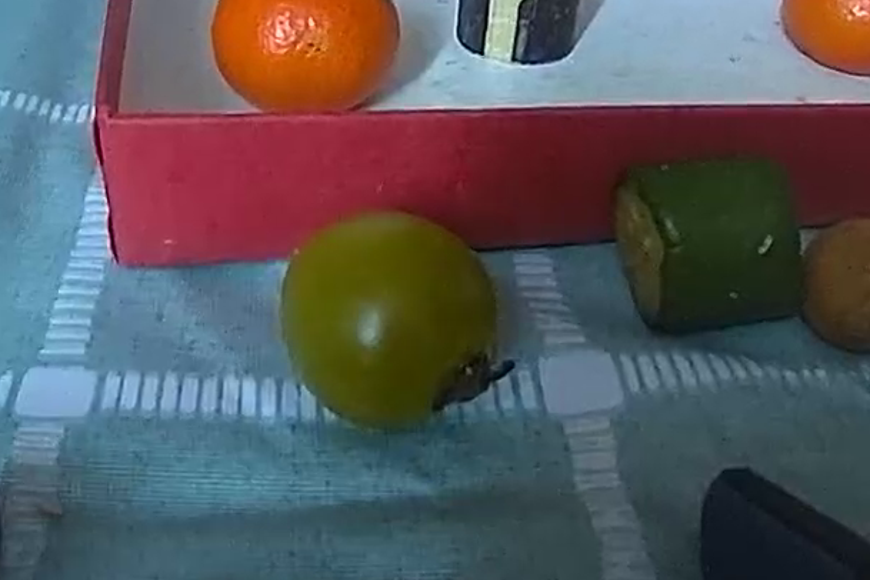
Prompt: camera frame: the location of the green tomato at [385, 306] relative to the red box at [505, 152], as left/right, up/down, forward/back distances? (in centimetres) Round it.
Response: left: 2 cm, down: 3 cm, back: 4 cm

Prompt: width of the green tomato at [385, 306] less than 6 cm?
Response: yes

